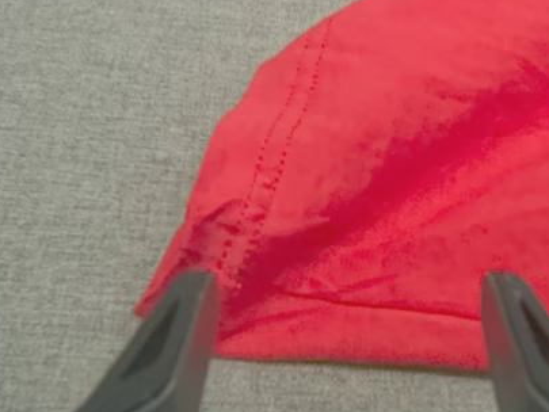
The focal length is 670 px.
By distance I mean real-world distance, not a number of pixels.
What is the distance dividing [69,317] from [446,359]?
0.269 feet

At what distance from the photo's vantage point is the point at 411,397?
0.136 metres

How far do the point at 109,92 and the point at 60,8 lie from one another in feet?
0.145

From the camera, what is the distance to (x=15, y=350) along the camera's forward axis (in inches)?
5.51

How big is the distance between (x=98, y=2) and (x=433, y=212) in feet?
0.425

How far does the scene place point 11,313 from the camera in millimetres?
145

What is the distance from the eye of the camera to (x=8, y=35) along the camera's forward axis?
20.6 cm

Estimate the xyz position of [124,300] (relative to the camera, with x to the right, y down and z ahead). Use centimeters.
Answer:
(-3.3, 2.1, 14.8)

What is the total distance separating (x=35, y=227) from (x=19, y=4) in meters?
0.092

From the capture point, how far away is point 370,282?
0.150 m

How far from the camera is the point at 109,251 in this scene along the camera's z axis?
156 mm

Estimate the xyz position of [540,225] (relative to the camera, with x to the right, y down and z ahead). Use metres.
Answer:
(0.064, 0.005, 0.156)

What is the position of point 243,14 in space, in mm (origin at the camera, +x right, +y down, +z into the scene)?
(-10, -61, 220)

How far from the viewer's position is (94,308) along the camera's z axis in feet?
0.481

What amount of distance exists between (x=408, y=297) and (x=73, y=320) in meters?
0.074

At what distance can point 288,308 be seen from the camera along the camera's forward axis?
14.7cm

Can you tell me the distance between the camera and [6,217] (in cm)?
16.1
